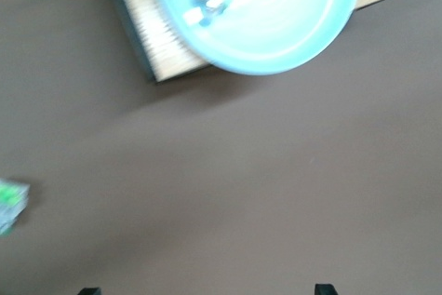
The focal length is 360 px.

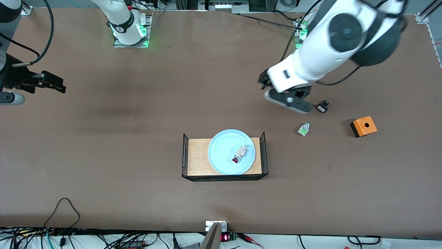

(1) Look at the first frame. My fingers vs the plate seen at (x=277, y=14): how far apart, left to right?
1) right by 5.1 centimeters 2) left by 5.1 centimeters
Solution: 1)
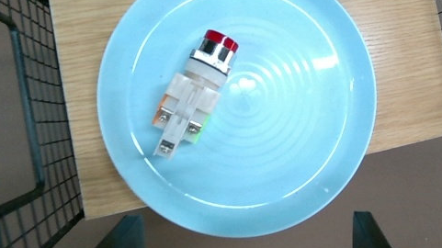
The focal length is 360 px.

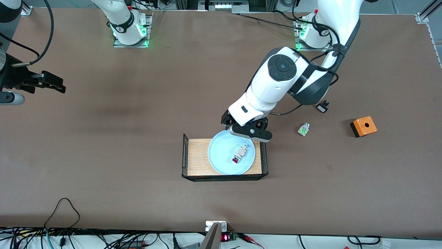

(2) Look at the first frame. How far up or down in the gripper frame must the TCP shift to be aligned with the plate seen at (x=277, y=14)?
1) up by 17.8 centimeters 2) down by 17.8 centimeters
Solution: 1)
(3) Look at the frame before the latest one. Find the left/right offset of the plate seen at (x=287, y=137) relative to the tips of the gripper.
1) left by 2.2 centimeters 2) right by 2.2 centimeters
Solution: 2)
